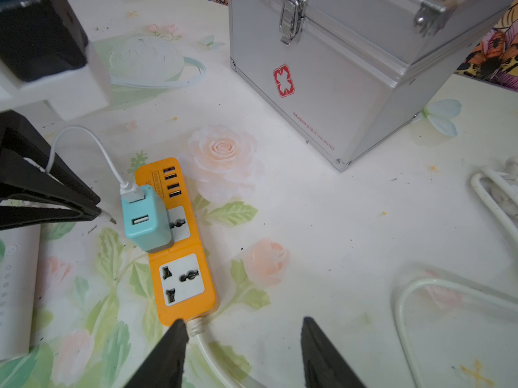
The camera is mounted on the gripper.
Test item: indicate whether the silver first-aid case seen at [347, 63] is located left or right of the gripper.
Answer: Right!
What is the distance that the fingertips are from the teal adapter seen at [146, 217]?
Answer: Roughly 11.8cm.
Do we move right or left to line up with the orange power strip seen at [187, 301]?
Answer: I'd say left.
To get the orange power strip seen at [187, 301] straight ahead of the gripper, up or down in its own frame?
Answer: Go down.
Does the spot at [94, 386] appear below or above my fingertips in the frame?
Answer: In the frame, the spot at [94, 386] is below the fingertips.
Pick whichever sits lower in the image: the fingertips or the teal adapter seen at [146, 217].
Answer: The fingertips are lower in the image.
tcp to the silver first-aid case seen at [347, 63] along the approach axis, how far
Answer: Approx. 17.3cm.
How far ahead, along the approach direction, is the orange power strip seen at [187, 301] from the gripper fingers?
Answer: 6.7cm or so.
